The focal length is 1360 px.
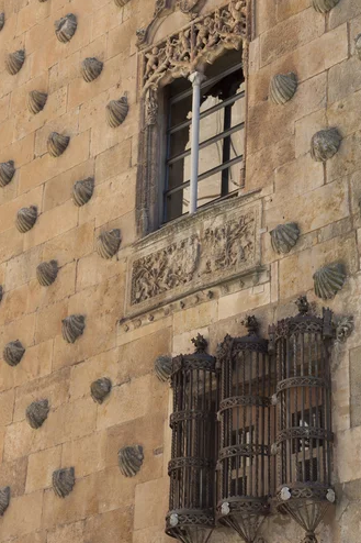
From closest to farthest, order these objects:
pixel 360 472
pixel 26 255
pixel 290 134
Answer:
pixel 360 472 < pixel 290 134 < pixel 26 255

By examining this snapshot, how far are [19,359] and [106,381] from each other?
1.59 m

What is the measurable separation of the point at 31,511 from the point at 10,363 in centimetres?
174

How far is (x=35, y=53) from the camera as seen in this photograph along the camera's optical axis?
16.0 meters

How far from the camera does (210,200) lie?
1329cm

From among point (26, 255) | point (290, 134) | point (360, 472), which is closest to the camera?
point (360, 472)

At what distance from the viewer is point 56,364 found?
541 inches

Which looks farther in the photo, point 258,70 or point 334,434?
point 258,70

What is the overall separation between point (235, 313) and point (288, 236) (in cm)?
84

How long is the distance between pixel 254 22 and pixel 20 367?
4292 mm

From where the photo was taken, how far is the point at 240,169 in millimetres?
12885

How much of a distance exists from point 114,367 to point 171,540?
2.01 metres

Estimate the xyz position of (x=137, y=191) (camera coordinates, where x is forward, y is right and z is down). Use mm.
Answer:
(13653, -430, -798)

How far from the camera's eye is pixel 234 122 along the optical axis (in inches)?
528

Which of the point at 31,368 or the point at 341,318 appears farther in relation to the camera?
the point at 31,368

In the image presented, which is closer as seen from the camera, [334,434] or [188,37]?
[334,434]

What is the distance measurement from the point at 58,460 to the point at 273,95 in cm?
407

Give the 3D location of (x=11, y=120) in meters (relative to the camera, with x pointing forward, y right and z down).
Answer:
(15.93, -1.98, -1.77)

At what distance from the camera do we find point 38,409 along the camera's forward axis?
13.6 m

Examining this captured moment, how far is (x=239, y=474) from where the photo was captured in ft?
36.4

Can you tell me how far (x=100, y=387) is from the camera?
42.6 ft

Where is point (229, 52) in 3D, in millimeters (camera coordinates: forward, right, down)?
(13609, 495, -2193)

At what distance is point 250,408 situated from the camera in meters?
11.2
